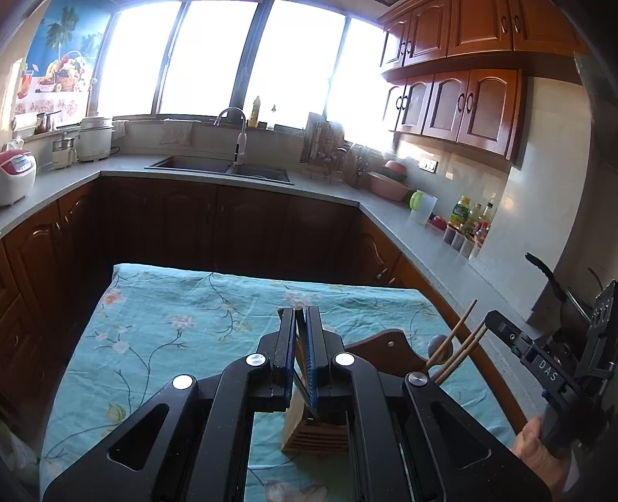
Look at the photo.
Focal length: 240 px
Need the farther of the slatted wooden utensil holder at (314, 434) and the floral teal table at (163, 331) from the camera.
the floral teal table
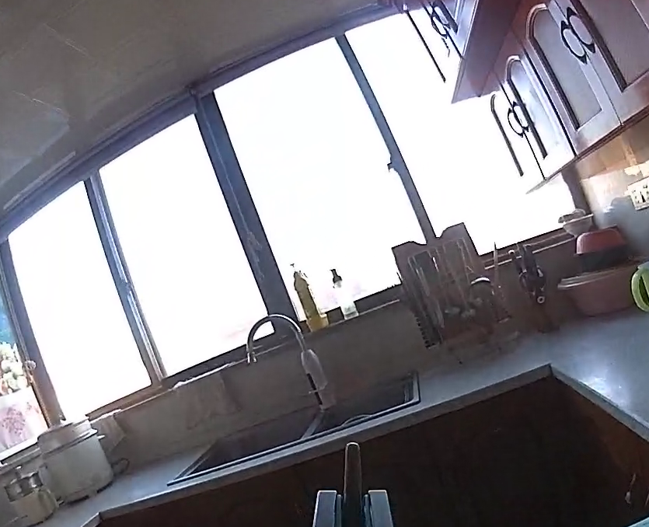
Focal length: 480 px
Need the farther of the point at (94, 378) and the point at (584, 511) from the camera.
the point at (94, 378)
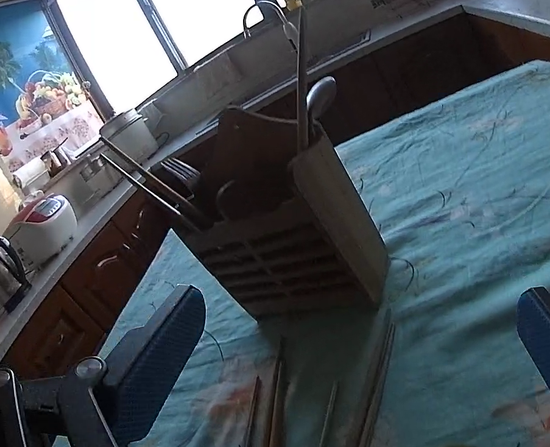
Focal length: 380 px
Need the farther of the loose chopsticks at (365, 426) and the spoon at (320, 96) from the camera.
the spoon
